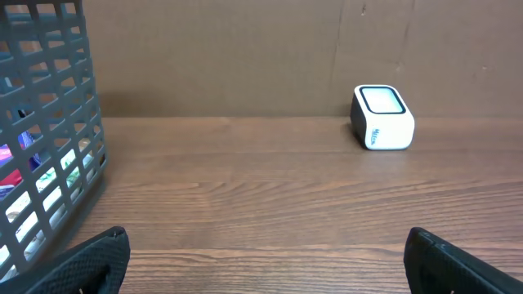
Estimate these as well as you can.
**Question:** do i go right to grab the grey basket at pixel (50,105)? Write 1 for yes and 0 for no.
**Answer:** 0

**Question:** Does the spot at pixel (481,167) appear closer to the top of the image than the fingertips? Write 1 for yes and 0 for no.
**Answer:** 1.

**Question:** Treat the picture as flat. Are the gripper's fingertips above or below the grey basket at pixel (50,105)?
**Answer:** The gripper's fingertips appear below the grey basket at pixel (50,105) in the picture.

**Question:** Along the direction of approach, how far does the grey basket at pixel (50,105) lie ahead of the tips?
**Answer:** Something like 186 millimetres.

